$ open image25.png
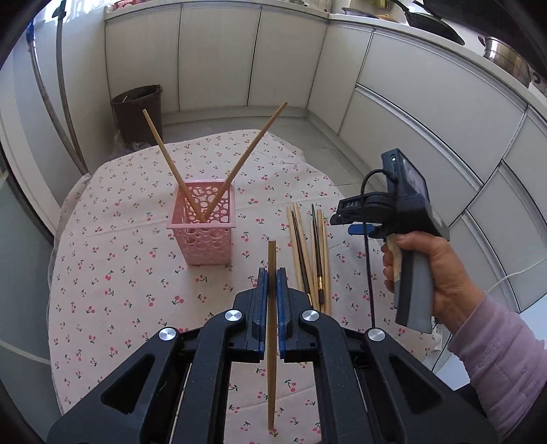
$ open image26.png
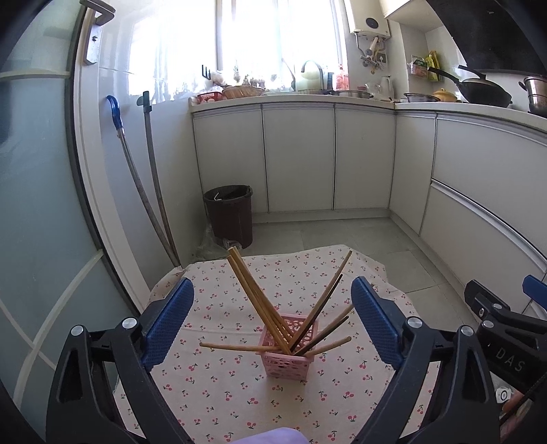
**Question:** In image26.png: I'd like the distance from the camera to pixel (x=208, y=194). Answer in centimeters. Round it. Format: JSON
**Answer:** {"answer_cm": 109}

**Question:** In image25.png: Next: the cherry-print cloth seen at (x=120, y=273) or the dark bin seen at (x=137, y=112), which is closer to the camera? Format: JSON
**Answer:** {"answer": "cherry-print cloth"}

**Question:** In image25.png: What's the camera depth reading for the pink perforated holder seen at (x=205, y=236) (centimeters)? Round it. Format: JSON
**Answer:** {"answer_cm": 23}

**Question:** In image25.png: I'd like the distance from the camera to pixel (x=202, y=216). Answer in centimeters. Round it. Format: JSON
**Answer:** {"answer_cm": 26}

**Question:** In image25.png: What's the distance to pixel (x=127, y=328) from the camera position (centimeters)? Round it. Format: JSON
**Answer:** {"answer_cm": 21}

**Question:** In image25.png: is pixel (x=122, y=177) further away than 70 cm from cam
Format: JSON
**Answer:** {"answer": false}

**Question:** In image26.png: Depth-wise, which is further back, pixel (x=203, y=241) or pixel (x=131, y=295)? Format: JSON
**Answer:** {"answer": "pixel (x=203, y=241)"}

